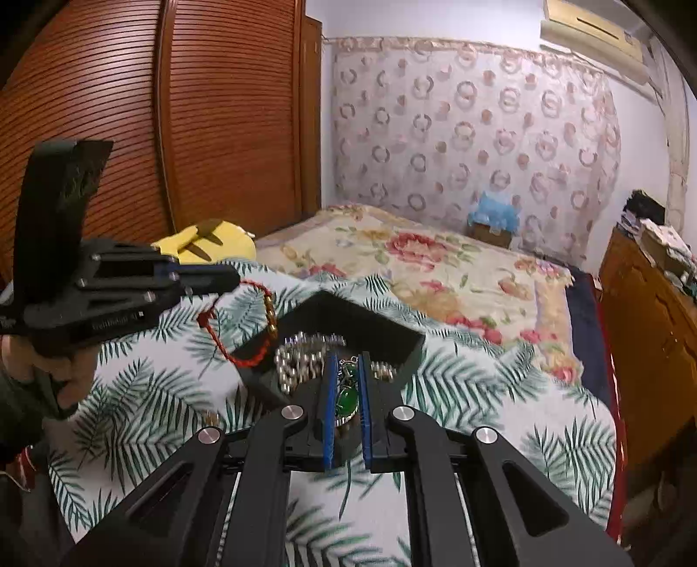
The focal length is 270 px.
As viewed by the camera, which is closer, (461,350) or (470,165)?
(461,350)

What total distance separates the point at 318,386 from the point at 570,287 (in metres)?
1.291

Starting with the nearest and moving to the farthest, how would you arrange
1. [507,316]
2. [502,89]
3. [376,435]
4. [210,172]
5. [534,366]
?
[376,435] < [534,366] < [507,316] < [210,172] < [502,89]

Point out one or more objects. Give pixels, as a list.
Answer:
- green pendant (347, 399)
- red cord bracelet (244, 332)
- pearl strand (301, 353)

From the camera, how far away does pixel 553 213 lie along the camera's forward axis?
142.5 centimetres

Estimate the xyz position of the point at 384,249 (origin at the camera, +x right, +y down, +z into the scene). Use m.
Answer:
(0.163, -0.194, 1.139)

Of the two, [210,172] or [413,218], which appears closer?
[210,172]

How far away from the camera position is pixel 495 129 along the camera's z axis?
4.606 feet

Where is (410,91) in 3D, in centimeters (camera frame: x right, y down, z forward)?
(47.1, -150.1, 153.5)

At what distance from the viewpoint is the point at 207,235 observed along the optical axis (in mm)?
701

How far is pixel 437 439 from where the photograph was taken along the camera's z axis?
67 millimetres

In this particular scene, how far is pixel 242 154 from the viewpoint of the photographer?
956 mm

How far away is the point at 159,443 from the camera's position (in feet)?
0.604

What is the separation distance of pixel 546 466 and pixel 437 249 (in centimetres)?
106.4

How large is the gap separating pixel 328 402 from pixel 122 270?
0.556ft

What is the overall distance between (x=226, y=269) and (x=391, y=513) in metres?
0.217

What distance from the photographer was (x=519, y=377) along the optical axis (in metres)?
0.246

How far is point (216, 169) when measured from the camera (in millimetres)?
875
